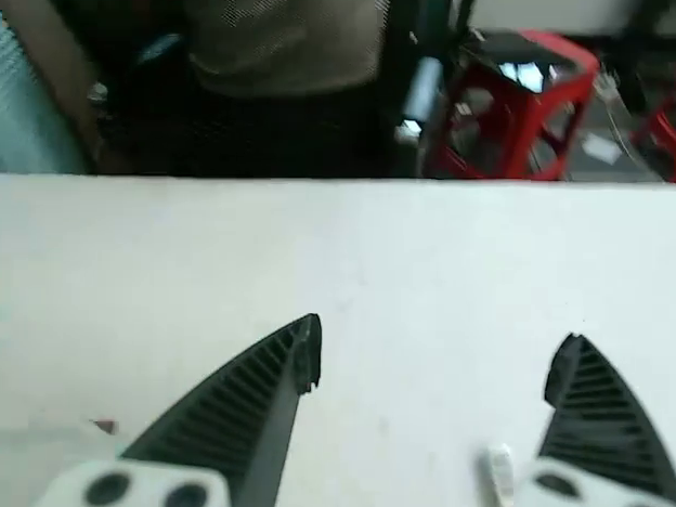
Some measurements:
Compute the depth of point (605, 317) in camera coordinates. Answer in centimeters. 39.4
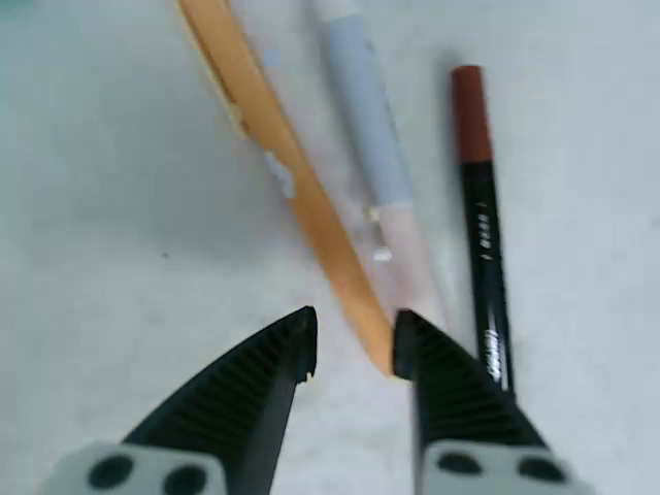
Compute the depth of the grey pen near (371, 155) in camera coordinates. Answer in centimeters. 14.0
